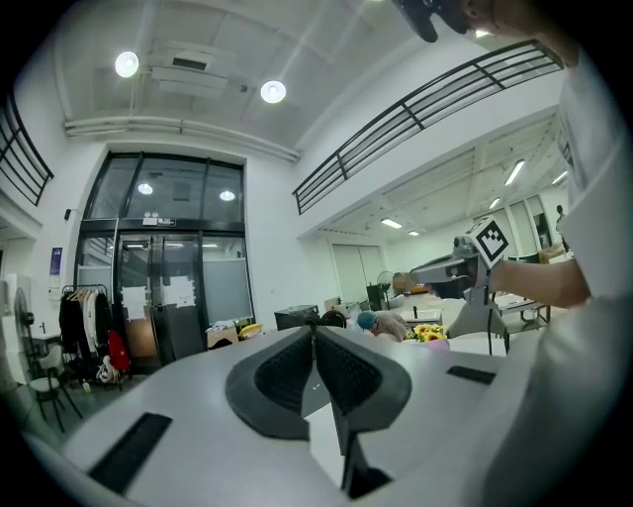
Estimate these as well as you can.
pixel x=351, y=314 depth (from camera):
10.4 feet
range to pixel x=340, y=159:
8.5 feet
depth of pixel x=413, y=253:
18.7 feet
